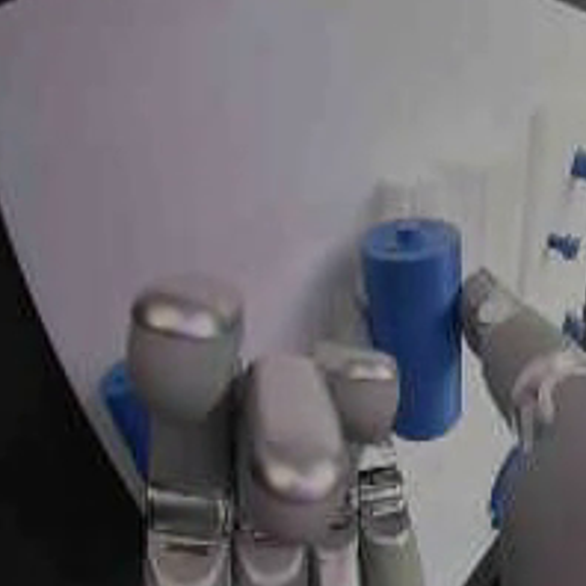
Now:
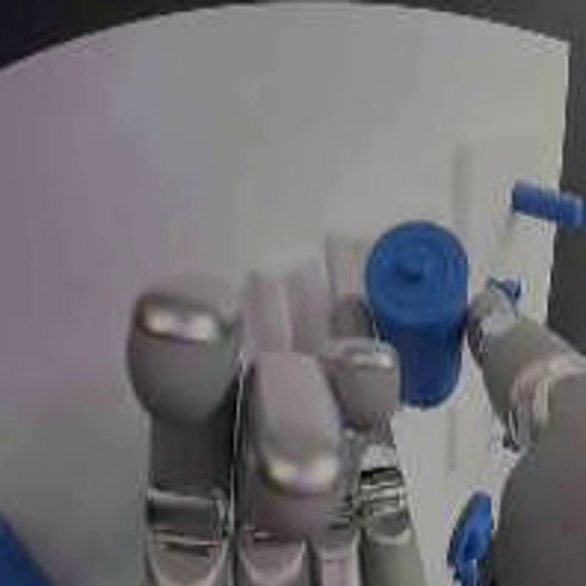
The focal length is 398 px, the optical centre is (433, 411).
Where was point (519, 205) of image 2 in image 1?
[579, 171]
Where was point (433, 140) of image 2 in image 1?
[516, 100]
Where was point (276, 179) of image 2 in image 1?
[403, 106]
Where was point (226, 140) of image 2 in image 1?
[369, 64]
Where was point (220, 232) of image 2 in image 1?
[358, 141]
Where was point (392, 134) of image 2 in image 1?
[487, 88]
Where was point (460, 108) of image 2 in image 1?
[537, 75]
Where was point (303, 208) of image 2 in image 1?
[420, 137]
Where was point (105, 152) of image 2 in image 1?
[276, 47]
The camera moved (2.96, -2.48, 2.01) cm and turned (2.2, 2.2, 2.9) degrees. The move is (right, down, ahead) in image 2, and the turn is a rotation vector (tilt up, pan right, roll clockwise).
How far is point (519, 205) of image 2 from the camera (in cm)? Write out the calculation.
In image 1: (579, 171)
Lens distortion: too large to triangulate
Estimated depth ≈ 23.1 cm
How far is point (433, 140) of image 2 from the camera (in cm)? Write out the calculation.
In image 1: (516, 100)
Lens distortion: too large to triangulate
Estimated depth ≈ 16.6 cm
